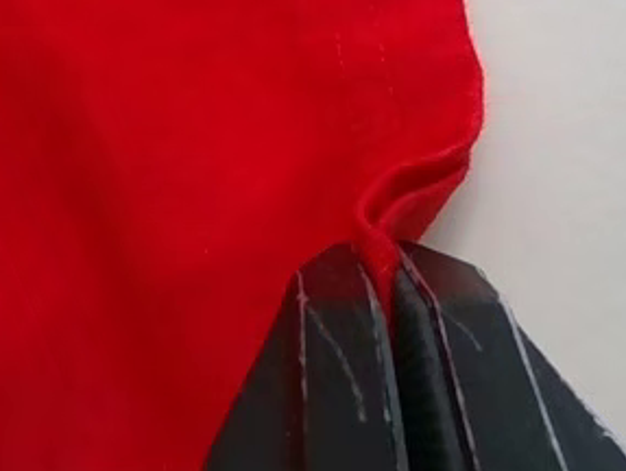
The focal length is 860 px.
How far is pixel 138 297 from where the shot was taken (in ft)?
0.330

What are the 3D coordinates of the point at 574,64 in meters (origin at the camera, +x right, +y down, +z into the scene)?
(0.037, -0.024, 0.123)

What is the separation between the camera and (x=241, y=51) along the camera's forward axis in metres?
0.116

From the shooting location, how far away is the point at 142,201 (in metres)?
0.104

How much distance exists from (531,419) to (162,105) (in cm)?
6.6

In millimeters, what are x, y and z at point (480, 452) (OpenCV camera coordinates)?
(12, 15, 62)

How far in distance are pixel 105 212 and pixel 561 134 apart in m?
0.062

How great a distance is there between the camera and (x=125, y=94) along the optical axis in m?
0.110

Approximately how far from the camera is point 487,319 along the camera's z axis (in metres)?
0.073

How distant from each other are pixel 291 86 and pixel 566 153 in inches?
1.52

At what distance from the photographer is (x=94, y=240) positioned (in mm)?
104

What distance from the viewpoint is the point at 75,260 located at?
104 millimetres

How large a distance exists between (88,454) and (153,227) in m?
0.027

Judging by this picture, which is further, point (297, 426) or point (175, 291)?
point (175, 291)

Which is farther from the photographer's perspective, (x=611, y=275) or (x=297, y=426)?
(x=611, y=275)

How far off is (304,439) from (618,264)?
63 mm

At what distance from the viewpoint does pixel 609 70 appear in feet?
0.399

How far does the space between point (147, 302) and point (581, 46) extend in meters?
0.071

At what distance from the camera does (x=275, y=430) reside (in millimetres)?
66

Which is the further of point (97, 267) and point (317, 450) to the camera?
point (97, 267)

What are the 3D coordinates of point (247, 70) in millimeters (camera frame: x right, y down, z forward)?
(-9, -22, 114)
